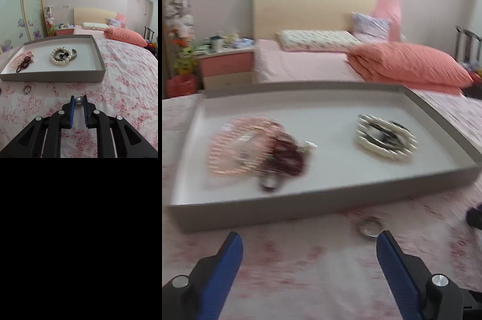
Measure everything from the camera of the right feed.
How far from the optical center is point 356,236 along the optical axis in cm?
17.7

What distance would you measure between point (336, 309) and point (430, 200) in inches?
5.76

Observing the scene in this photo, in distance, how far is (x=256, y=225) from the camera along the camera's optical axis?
0.174 m

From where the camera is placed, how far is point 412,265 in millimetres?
81

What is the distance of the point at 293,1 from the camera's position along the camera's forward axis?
1.734m

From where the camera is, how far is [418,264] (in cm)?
8.1

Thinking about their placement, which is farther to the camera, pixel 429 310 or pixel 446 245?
pixel 446 245

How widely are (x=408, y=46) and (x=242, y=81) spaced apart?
134.0 centimetres

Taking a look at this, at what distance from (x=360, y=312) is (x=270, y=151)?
16.7 cm

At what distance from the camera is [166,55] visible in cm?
168.3

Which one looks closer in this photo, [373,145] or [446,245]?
[446,245]

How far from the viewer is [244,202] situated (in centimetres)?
15.0

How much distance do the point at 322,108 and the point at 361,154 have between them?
0.107 metres

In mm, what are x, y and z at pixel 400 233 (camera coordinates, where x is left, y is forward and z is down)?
(-68, 183, 62)

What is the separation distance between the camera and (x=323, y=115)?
0.314 meters

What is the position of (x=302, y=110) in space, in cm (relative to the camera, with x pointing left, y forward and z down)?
(2.7, 31.9, -7.0)

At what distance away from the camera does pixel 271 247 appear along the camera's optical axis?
0.161 m

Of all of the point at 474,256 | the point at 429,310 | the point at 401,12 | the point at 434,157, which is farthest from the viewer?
the point at 401,12

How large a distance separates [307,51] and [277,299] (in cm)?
179.8

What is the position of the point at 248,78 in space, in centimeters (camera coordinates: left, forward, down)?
(61.4, 181.8, -70.5)

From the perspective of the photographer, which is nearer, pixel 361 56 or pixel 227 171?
pixel 227 171

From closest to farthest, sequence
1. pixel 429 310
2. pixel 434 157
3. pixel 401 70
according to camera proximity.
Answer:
pixel 429 310 → pixel 434 157 → pixel 401 70

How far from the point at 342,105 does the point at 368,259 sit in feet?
0.789
